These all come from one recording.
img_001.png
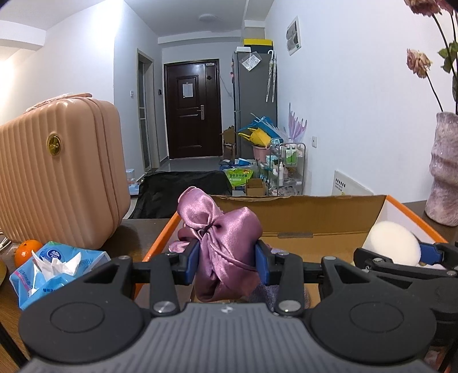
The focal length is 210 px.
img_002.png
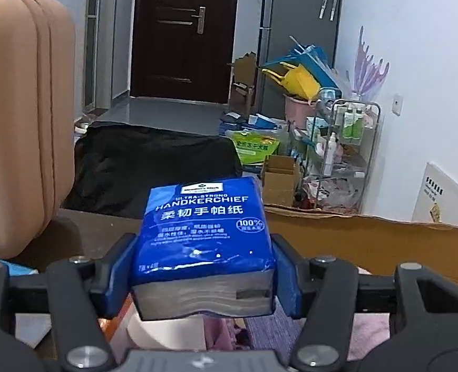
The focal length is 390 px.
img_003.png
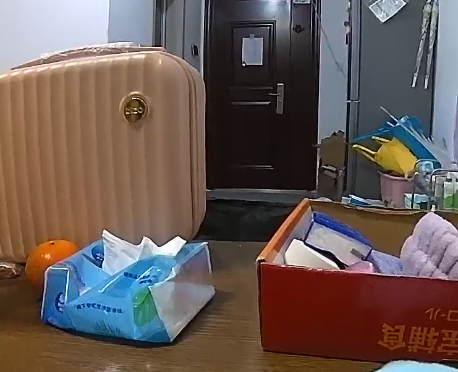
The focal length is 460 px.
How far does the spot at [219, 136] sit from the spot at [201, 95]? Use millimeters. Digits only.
4391
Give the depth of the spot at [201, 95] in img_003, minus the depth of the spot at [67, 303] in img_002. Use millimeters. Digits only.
476
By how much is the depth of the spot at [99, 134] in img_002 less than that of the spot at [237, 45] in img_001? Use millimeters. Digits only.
2573
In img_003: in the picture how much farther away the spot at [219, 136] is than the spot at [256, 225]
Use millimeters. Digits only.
3631
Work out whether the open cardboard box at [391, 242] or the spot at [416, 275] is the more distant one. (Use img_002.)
open cardboard box at [391, 242]
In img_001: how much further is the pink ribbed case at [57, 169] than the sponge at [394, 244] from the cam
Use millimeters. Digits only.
79
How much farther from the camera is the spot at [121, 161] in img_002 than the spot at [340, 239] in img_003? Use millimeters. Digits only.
752
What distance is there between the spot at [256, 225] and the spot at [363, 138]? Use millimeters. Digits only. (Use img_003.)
1745
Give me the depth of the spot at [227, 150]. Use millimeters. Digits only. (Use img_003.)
4938
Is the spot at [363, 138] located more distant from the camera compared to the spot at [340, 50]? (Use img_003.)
No.
